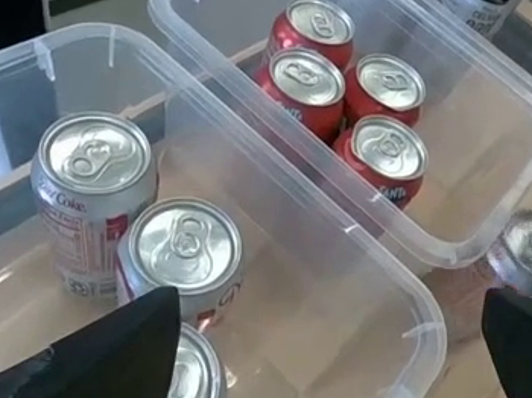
Q: How far apart sideways are the gripper tips and the loose can @ <529, 252>, and in what direction (centimeters)?
A: 14.3 cm to the right.
Q: Robot self-check: advance 30 cm in gripper direction; still short of the loose can @ <529, 252>? Return a boolean.
A: False
